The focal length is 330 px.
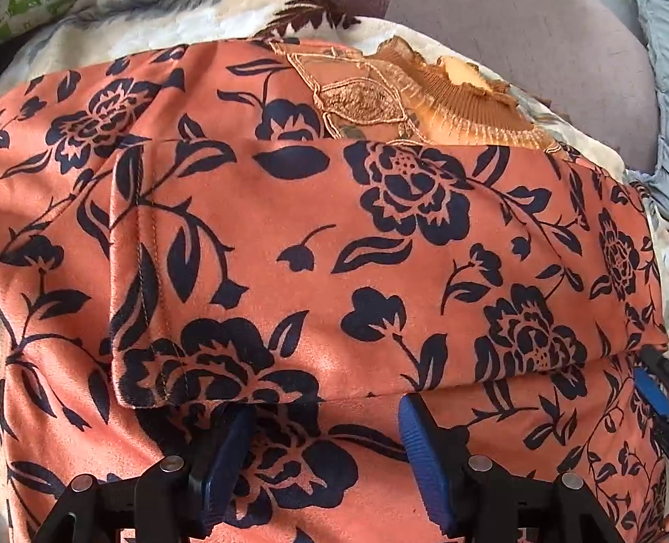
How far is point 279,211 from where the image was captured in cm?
11.3

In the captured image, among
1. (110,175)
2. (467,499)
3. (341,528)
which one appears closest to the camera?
(467,499)

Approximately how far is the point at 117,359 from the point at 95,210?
7.2cm

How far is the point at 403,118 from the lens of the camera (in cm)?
15.4

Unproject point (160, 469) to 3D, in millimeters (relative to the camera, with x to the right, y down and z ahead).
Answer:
(-44, 49, 63)

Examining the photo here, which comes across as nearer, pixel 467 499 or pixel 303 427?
pixel 467 499

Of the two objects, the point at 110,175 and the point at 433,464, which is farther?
the point at 110,175

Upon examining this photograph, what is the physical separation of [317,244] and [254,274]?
2.3 cm

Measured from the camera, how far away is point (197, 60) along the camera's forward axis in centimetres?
14.8

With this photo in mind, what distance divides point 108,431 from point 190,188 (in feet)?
0.297

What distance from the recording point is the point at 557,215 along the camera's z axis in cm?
14.2

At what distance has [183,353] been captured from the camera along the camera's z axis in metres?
0.092

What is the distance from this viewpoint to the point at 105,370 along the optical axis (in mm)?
90

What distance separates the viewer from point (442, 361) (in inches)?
4.00

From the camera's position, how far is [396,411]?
0.103 m

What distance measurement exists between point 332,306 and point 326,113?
3.85 inches

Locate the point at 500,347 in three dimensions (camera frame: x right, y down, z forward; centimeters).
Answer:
(6.1, 2.6, 10.7)
